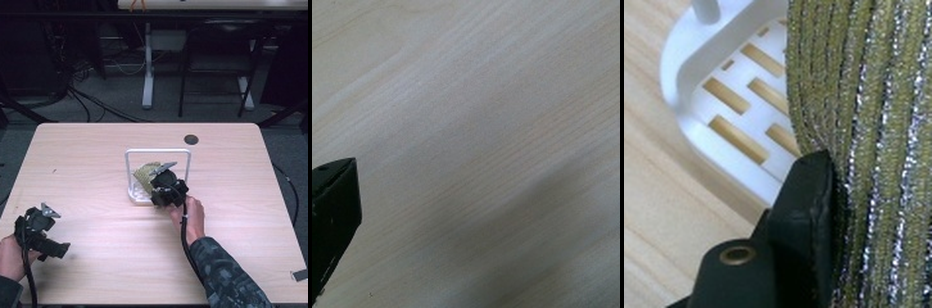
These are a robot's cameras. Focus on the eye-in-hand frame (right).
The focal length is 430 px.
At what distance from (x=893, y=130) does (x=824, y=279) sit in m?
0.03

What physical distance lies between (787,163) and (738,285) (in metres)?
0.07

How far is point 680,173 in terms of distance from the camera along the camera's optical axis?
152 millimetres

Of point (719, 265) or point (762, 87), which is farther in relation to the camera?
point (762, 87)

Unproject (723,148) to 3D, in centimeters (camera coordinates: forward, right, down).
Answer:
(13.6, -1.6, -0.2)

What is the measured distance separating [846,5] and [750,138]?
65mm

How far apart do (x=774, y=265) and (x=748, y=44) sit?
0.10 m

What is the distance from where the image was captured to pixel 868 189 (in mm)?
83

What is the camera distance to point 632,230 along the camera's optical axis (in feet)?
0.48

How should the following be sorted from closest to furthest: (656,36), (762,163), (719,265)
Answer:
(719,265) → (762,163) → (656,36)

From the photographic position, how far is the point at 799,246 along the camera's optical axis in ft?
0.24

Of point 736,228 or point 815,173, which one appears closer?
point 815,173

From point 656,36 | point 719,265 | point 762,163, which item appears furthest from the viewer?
point 656,36

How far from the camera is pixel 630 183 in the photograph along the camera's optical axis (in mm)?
152

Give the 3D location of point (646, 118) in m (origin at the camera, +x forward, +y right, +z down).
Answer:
(0.160, -0.044, -0.012)

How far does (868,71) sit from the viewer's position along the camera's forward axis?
0.08 m

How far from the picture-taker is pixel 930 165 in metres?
0.08

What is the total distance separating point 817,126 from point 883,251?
34mm

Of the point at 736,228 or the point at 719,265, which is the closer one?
the point at 719,265

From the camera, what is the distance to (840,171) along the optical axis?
3.48 inches

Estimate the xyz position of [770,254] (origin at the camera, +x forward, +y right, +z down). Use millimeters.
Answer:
(72, -1, 17)

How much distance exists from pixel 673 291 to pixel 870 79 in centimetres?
9.4

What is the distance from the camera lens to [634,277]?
0.14 metres
